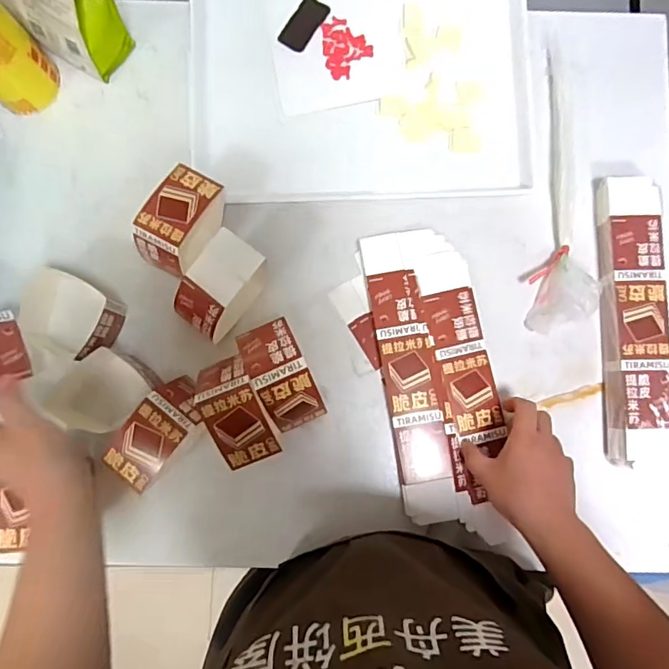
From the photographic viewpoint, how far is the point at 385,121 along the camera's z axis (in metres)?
0.624

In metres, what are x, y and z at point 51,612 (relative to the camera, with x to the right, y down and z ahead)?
(-0.209, 0.206, 0.361)

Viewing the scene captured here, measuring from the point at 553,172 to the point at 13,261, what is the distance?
0.701 m

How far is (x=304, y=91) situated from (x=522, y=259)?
0.352 m

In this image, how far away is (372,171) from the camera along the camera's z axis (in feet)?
2.037

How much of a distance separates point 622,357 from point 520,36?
1.404 ft

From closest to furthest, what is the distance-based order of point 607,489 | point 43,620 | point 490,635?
point 490,635 < point 43,620 < point 607,489

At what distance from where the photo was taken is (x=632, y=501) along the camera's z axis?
571 millimetres

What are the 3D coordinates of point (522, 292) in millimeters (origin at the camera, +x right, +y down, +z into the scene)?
(238, -53, 613)

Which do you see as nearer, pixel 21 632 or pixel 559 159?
pixel 21 632

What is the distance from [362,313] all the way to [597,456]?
344 millimetres

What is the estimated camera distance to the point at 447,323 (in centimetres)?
58.9

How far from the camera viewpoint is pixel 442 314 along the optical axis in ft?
1.937

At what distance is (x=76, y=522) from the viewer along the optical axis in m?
0.391

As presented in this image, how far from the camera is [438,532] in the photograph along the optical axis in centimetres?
58.7

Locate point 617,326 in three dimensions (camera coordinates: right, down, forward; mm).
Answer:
(337, -10, 575)

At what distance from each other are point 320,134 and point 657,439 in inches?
21.58

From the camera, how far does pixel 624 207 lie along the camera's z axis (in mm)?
588

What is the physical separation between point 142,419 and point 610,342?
0.548 meters

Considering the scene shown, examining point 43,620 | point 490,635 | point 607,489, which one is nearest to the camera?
point 490,635

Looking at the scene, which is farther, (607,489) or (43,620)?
(607,489)

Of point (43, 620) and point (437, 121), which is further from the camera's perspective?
point (437, 121)

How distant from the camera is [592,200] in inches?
24.33
